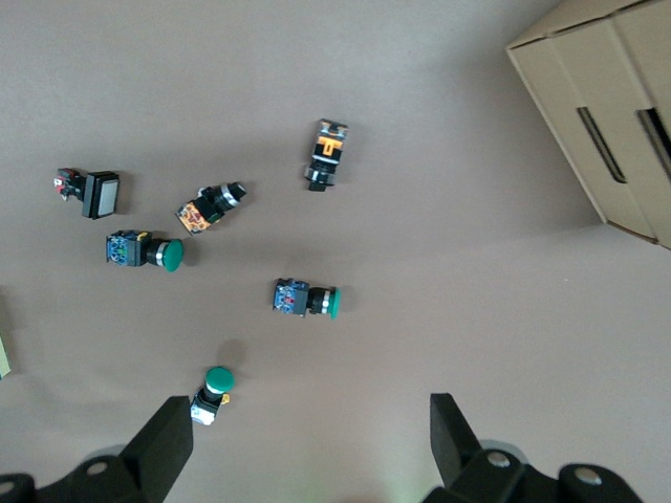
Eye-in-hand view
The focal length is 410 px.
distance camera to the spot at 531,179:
47 cm
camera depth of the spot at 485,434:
59 cm
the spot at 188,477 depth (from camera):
62 cm
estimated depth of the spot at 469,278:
51 cm
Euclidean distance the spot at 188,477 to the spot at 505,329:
52 cm
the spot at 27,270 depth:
50 cm
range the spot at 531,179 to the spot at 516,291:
14 cm
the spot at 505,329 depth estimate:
54 cm
